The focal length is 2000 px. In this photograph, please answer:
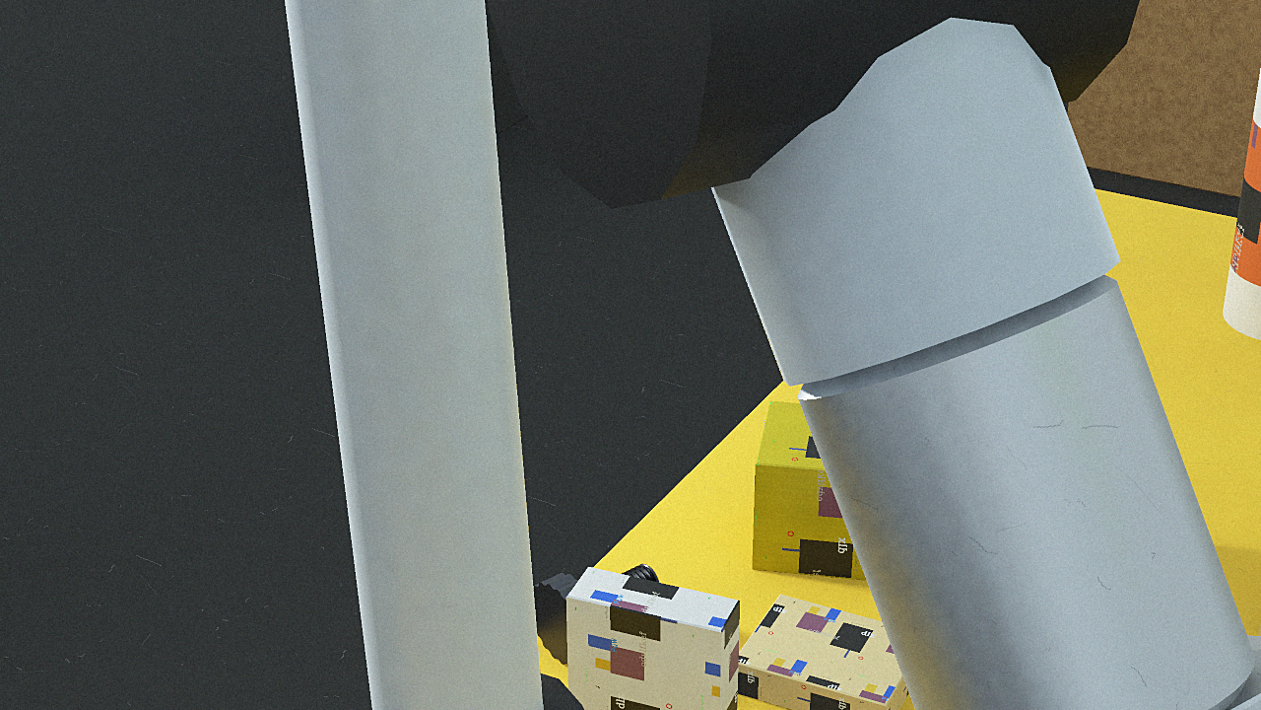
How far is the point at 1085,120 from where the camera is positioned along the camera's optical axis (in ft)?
11.67

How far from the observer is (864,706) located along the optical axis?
40.21 inches

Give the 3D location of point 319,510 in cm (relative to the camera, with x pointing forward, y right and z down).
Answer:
(261.8, -40.7, 20.3)

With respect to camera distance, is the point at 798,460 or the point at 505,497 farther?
the point at 798,460

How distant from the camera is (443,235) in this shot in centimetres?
60.0

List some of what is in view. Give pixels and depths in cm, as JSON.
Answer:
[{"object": "box", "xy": [820, 660], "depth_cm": 104.7}]

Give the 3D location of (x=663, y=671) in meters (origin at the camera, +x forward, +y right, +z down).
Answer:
(0.999, 0.016, 0.158)

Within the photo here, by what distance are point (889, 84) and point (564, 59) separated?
56mm

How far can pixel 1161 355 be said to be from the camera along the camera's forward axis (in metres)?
1.38

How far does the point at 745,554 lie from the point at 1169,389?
0.35m

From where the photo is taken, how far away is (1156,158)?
3.52m

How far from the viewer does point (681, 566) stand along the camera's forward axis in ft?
3.81

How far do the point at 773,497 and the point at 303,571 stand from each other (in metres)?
1.46

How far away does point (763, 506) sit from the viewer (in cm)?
113.4

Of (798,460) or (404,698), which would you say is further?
(798,460)

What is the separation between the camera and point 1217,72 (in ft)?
11.15

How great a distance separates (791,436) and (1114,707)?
2.739 ft

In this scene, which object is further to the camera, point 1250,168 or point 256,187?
point 256,187
